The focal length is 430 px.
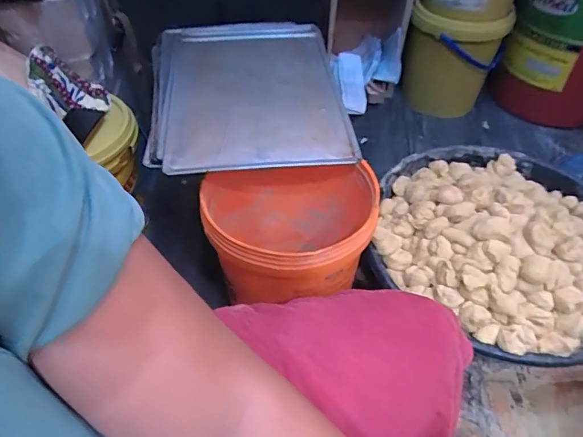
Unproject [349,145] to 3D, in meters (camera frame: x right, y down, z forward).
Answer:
(0.101, -0.126, 0.745)

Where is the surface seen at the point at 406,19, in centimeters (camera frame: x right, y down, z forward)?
(35.6, -61.4, 133.1)

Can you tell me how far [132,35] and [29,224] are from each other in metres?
1.031

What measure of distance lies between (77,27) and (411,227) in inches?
32.50

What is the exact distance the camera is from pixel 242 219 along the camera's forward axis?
3.279ft

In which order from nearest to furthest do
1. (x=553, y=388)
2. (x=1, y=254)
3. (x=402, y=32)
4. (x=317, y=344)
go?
(x=1, y=254)
(x=317, y=344)
(x=553, y=388)
(x=402, y=32)

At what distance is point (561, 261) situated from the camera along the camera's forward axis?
787 mm

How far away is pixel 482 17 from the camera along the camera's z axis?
3.695ft

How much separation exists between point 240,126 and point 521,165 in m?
0.700

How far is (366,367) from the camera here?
1.409ft

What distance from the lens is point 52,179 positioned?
20.3 cm

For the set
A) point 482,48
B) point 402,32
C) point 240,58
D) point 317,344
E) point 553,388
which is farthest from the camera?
point 402,32

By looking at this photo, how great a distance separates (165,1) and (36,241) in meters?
1.140

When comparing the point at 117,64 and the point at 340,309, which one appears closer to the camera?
the point at 340,309

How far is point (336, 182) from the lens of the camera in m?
0.876

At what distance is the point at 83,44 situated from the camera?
940 mm

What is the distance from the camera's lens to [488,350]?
2.357ft

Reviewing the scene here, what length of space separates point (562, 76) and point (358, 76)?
0.607 metres

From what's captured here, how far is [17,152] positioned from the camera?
7.73 inches

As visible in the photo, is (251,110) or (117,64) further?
(117,64)

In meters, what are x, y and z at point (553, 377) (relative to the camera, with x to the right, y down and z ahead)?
(0.517, 0.314, 0.850)

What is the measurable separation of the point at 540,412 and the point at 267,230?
2.134ft
